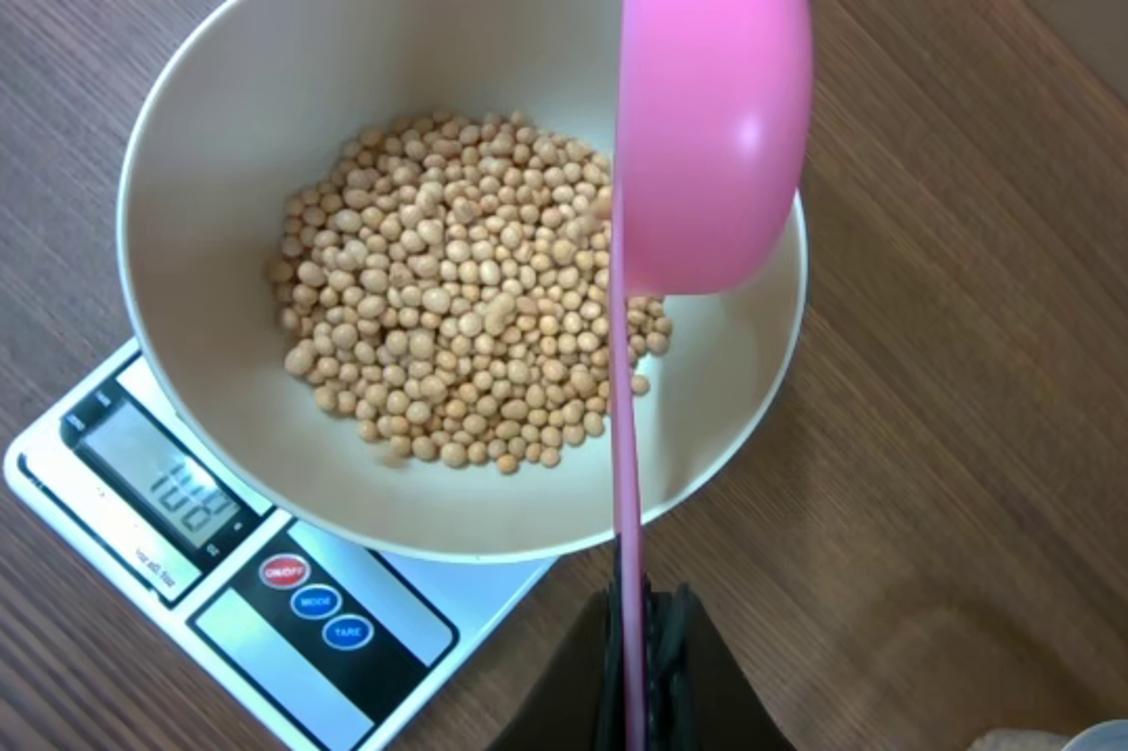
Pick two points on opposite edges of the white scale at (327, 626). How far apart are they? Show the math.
Actual size: about 15.2 cm
Edge pixels: (104, 364), (447, 678)
Size in pixels = sqrt((447 - 104)^2 + (678 - 364)^2) = 465 px
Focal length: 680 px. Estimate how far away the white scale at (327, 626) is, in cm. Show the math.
Depth = focal length * actual size / size in pixels = 680 * 15.2 / 465 = 22.2 cm
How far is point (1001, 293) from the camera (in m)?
0.33
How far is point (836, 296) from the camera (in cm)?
30.5
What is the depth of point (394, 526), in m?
0.16
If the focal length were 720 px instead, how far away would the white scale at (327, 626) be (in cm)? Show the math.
Depth = focal length * actual size / size in pixels = 720 * 15.2 / 465 = 23.5 cm
